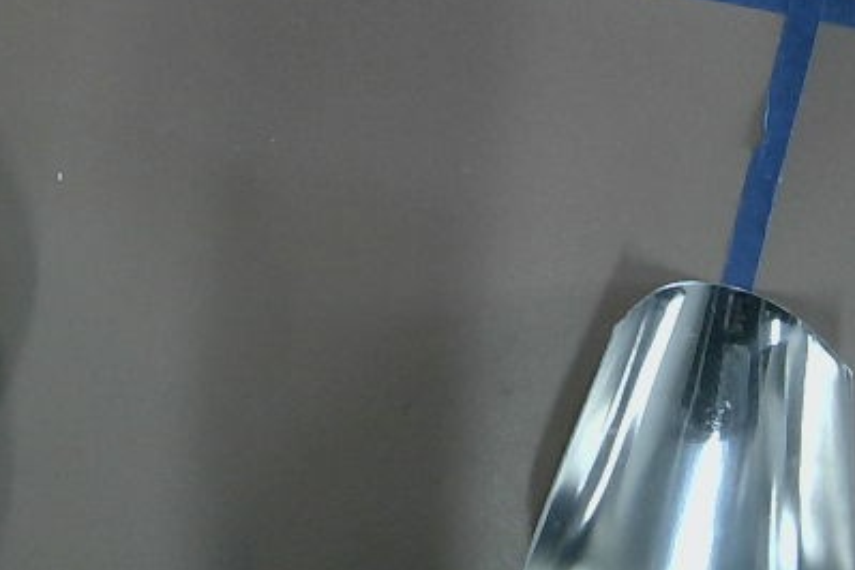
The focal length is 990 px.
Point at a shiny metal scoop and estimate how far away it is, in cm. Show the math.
Position in the image: (688, 568)
Endpoints: (551, 494), (853, 494)
Size in pixels = 853 − 551 = 302 px
Actual size ≈ 9.0 cm
Distance = focal length × actual size ÷ size in pixels = 990 × 9.0 ÷ 302 = 29.5 cm
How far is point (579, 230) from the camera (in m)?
0.312
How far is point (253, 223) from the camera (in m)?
0.322
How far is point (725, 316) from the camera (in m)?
0.298
